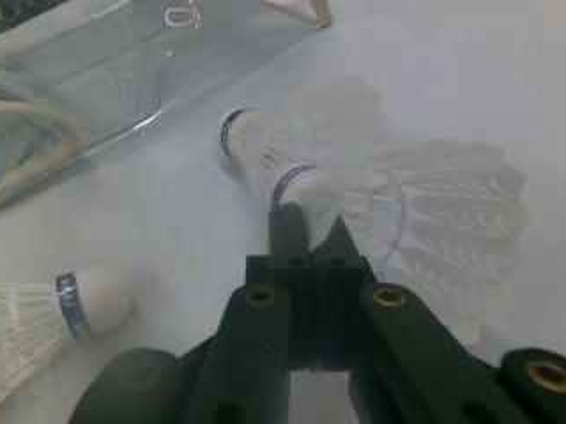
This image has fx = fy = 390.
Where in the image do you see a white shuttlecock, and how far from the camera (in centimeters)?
x=423, y=212, 13.0 cm

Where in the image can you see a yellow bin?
Not in this picture.

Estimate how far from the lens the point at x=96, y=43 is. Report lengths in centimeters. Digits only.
31.4

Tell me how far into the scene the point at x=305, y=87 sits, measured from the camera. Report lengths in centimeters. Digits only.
22.4

